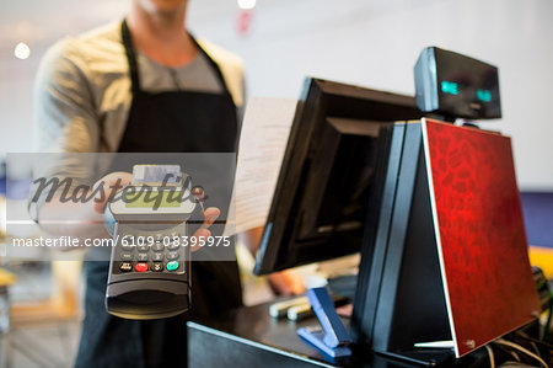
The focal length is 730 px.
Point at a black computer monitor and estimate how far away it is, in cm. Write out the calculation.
Position in the image: (331, 174)
Edges: (289, 267), (368, 90)
Size in the image = sqrt((368 - 289)^2 + (267 - 90)^2) = 194 px
Physical size: about 31.7 cm
Depth = focal length * physical size / size in the image = 730 * 31.7 / 194 = 119.3 cm
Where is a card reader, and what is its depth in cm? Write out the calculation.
Position in the image: (151, 244)
Edges: (143, 319), (159, 165)
Size in the image = sqrt((159 - 143)^2 + (319 - 165)^2) = 155 px
Physical size: about 18.0 cm
Depth = focal length * physical size / size in the image = 730 * 18.0 / 155 = 84.8 cm
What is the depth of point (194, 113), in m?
1.455
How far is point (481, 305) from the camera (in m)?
1.060
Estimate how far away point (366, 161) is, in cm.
126.0
